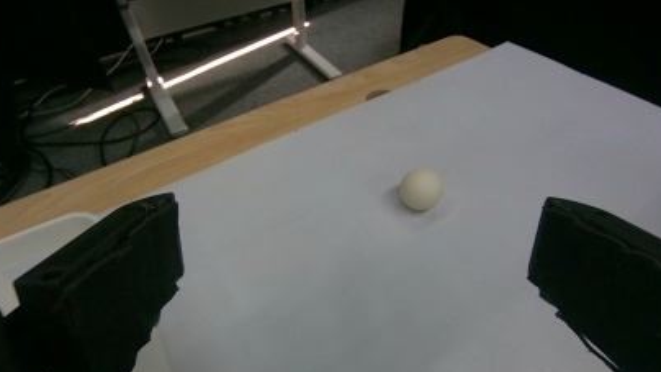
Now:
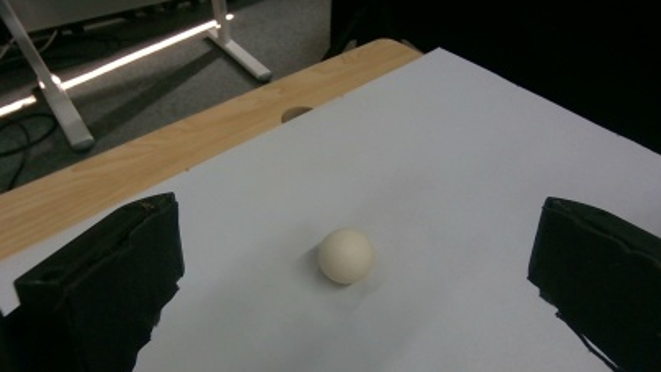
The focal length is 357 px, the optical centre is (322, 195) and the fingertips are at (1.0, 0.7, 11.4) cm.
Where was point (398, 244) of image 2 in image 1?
[462, 190]
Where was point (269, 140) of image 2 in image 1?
[357, 111]
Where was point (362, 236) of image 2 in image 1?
[434, 174]
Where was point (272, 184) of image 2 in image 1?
[360, 142]
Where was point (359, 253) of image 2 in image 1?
[432, 185]
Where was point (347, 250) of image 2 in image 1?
[422, 182]
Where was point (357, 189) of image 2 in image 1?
[429, 149]
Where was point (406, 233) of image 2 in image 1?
[469, 182]
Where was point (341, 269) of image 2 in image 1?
[417, 196]
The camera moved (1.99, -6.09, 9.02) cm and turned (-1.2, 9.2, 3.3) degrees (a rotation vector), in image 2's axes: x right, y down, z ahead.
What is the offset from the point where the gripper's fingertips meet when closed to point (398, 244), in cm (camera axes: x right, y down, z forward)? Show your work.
Same point in image 1: (462, 190)
Lens distortion: small
With the camera's turn undone = (462, 190) rotated by (1.2, -9.2, -3.3) degrees = (399, 177)
Shift in y = 177 - 244 = -67 px
Pixels from centre = 177 - 195 = -18 px
Depth = (focal length · move down - pixels from centre · move ahead) / shift = (357 · (-6.09) - (-18) · 9.02) / (-67) = (-2174.13 - (-162.36)) / (-67) = -2011.77 / (-67) = 30.0 cm
Right of the camera = (x - centre x) · depth / focal length = (398 - 322) · 30.0 / 357 = 6.4 cm
Down from the camera = (y - centre y) · depth / focal length = (244 - 195) · 30.0 / 357 = 4.1 cm
Offset = (right, down, depth) - fingertips = (6.4, 4.1, 30.0) - (1.0, 0.7, 11.4) = (5.4, 3.4, 18.6) cm
Between the fingers? no
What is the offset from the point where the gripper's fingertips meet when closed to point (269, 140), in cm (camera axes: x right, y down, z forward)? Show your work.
Same point in image 1: (357, 111)
Lens distortion: small
With the camera's turn undone = (357, 111) rotated by (1.2, -9.2, -3.3) degrees = (294, 103)
Shift in y = 103 - 140 = -37 px
Pixels from centre = 103 - 195 = -92 px
Depth = (focal length · move down - pixels from centre · move ahead) / shift = (357 · (-6.09) - (-92) · 9.02) / (-37) = (-2174.13 - (-829.84)) / (-37) = -1344.29 / (-37) = 36.3 cm
Right of the camera = (x - centre x) · depth / focal length = (269 - 322) · 36.3 / 357 = -5.4 cm
Down from the camera = (y - centre y) · depth / focal length = (140 - 195) · 36.3 / 357 = -5.6 cm
Offset = (right, down, depth) - fingertips = (-5.4, -5.6, 36.3) - (1.0, 0.7, 11.4) = (-6.4, -6.3, 24.9) cm
Between the fingers? no
